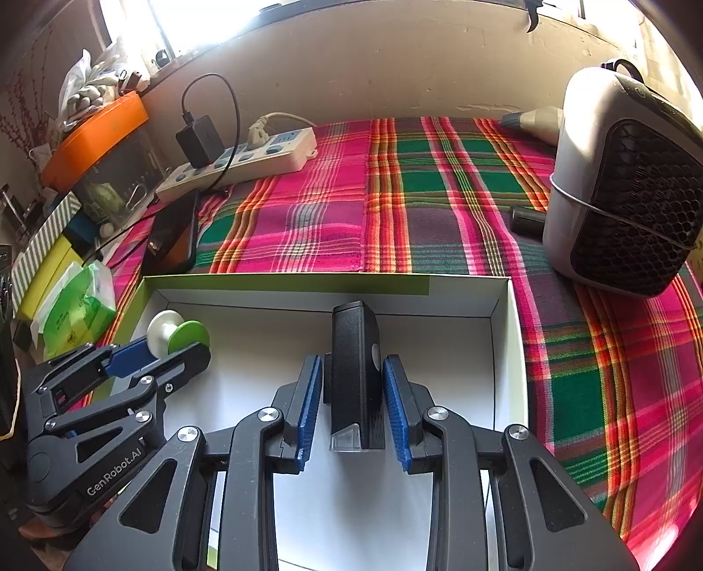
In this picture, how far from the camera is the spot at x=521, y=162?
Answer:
The spot at x=521, y=162 lies at roughly 0.217 metres from the camera.
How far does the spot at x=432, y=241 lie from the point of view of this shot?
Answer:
The spot at x=432, y=241 is at a depth of 0.173 metres.
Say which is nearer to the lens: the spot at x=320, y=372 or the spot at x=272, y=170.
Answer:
Of the spot at x=272, y=170 and the spot at x=320, y=372, the one nearer the lens is the spot at x=320, y=372.
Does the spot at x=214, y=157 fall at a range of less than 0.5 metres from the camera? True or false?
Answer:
true
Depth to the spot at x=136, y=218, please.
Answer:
Along the camera's viewing axis, the spot at x=136, y=218 is 0.346 metres out.
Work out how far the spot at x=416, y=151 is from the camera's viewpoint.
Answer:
The range from the camera to the spot at x=416, y=151 is 0.253 metres.
